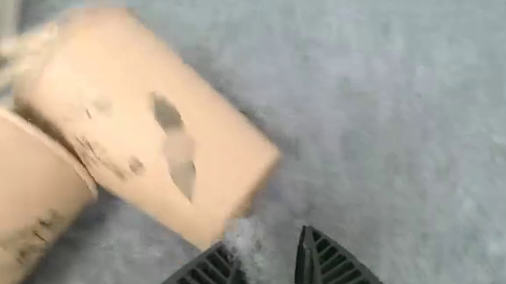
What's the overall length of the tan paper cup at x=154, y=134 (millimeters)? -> 87 millimeters
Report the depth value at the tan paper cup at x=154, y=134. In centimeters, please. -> 14.2 centimeters
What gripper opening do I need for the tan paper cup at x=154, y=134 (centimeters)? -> 5.7 centimeters
